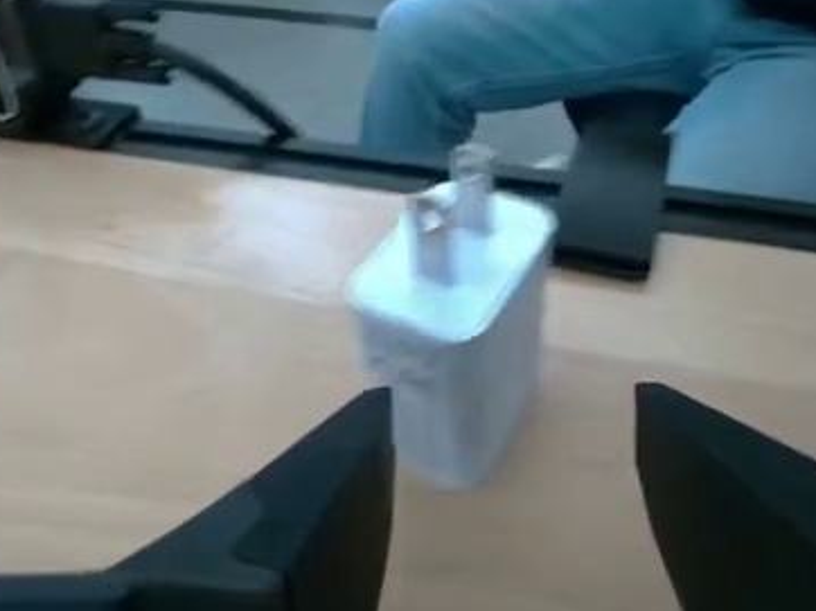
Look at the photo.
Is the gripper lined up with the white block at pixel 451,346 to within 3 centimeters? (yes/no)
Yes.
